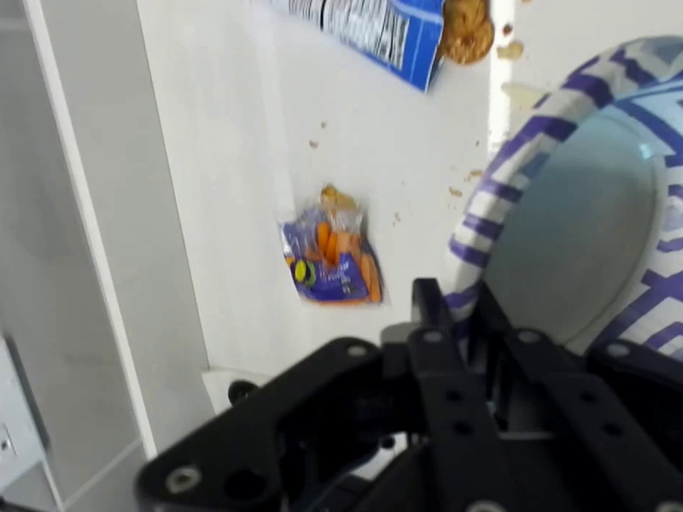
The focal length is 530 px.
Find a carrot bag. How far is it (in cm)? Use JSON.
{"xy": [326, 246], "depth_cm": 47.1}
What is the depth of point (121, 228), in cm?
50.1
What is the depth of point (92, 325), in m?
0.490
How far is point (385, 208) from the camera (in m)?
0.465
